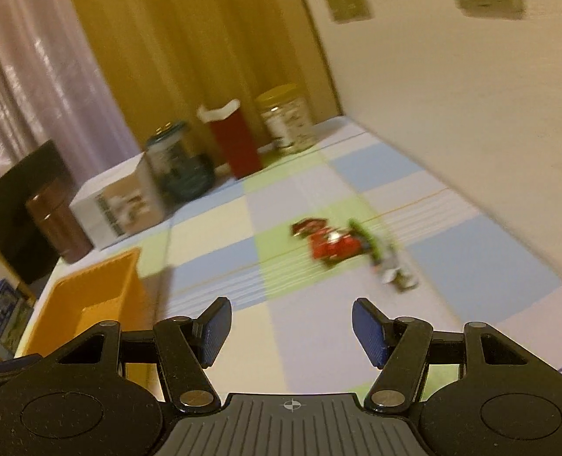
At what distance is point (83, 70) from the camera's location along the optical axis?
1267 millimetres

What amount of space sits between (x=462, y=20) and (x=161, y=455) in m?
0.372

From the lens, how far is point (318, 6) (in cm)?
57.9

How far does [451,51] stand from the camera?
28.6cm

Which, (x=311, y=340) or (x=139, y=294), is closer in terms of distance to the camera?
(x=311, y=340)

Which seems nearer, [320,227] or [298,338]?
[298,338]

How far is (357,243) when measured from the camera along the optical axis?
377 millimetres

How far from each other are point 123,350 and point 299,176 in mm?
553

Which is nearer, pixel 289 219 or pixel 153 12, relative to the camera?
pixel 289 219

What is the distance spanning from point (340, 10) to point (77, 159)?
1.564 meters

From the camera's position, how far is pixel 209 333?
0.331ft

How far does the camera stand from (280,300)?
38.1 cm

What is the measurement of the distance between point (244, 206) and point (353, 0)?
41.5 centimetres

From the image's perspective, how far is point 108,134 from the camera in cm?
147.5

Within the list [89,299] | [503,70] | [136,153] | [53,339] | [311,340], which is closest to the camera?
[503,70]

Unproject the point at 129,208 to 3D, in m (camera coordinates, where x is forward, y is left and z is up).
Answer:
(0.647, 0.324, 0.042)

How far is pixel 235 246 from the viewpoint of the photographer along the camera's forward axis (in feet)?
1.656

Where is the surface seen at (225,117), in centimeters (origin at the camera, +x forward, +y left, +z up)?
(61.6, 11.0, 21.9)

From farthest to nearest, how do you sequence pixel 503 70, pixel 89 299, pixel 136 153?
pixel 136 153, pixel 89 299, pixel 503 70

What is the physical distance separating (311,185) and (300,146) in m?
0.160

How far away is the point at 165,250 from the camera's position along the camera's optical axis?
22.81 inches

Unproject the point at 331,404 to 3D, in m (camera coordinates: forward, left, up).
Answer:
(0.056, -0.009, -0.034)

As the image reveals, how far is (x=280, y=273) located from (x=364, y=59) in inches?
16.08
